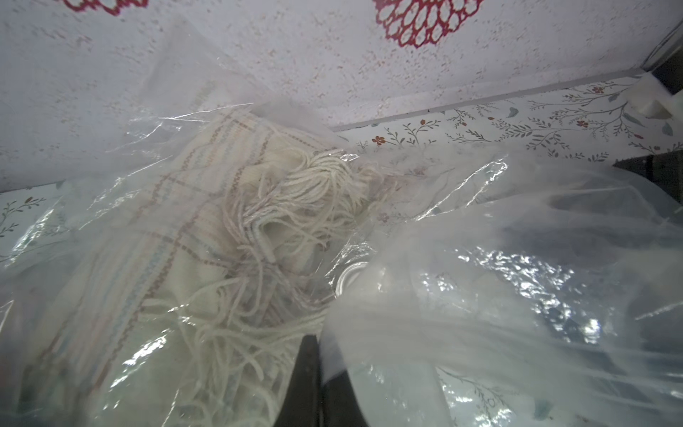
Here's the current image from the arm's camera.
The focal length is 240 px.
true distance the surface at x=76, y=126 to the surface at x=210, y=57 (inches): 8.3
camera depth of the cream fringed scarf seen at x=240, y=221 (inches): 9.6
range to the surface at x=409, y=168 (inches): 13.1
